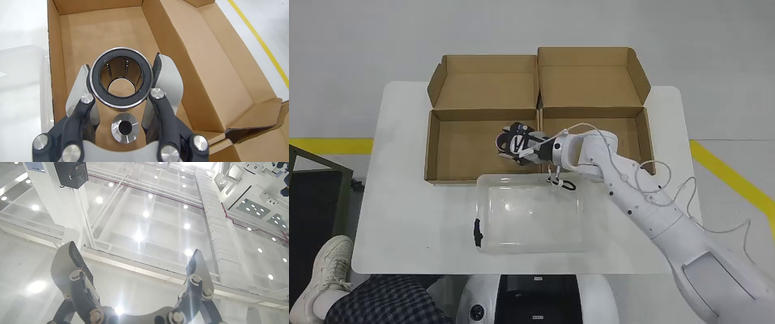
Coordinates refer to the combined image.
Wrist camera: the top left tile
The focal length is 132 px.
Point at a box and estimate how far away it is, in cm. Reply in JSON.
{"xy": [98, 35], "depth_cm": 28.2}
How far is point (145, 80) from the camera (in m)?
0.106
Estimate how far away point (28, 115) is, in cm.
21.0
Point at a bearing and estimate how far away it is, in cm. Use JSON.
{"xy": [120, 101], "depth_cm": 10.0}
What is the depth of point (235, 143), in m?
0.160
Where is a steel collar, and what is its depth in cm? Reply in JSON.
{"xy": [124, 128], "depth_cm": 17.2}
